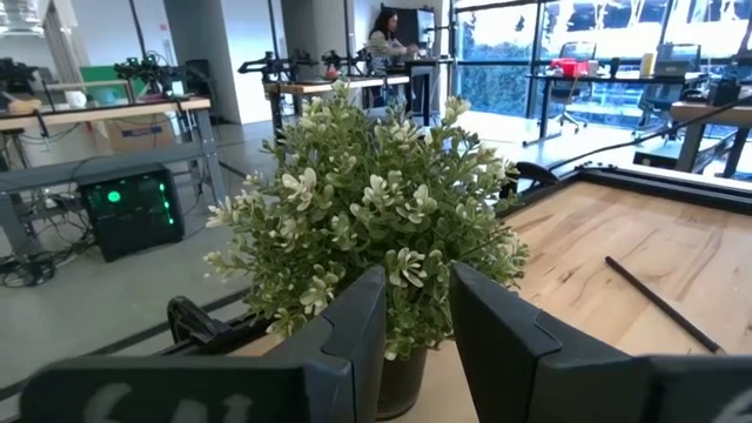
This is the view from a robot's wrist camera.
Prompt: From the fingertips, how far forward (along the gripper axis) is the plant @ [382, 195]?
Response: 2.9 inches.

